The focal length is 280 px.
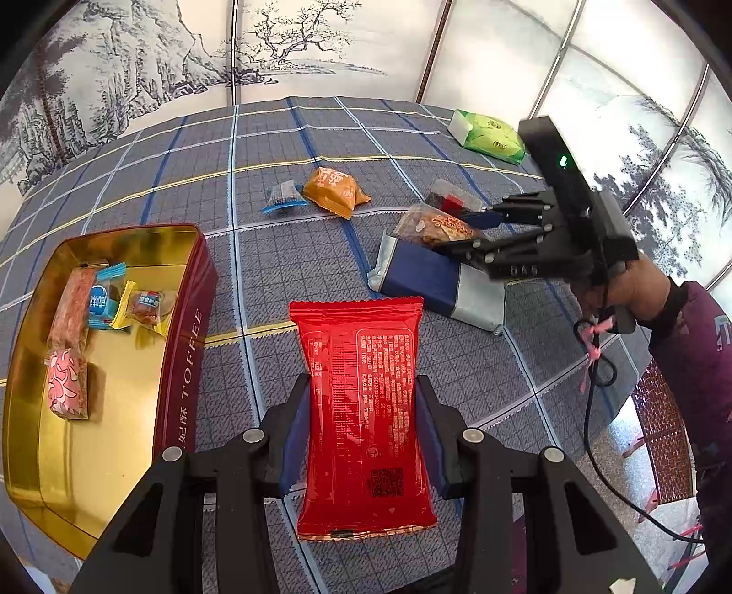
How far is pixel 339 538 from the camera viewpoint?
8.6 centimetres

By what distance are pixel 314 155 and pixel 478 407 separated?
1.096ft

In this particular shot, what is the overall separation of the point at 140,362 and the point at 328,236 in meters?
0.19

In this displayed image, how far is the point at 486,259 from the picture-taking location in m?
0.19

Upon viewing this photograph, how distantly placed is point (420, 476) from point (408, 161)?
37.2 centimetres

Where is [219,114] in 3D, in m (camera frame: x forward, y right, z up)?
(0.381, -0.272, 0.370)

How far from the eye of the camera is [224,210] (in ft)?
0.81

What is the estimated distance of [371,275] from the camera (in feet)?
0.73

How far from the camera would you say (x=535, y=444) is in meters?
0.18

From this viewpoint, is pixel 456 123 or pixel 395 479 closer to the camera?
pixel 395 479

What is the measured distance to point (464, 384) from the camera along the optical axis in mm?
196

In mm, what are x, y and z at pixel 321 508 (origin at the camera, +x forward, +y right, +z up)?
(93, -17, -80)

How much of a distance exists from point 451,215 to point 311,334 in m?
0.21

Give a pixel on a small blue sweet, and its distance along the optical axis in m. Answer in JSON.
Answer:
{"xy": [283, 197], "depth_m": 0.237}

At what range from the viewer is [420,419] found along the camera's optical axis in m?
0.10

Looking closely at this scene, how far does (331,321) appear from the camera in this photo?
0.12 m

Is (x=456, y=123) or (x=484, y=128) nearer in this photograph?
(x=484, y=128)

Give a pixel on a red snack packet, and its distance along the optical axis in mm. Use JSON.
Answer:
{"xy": [363, 406], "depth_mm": 109}

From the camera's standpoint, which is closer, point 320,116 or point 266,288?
point 266,288
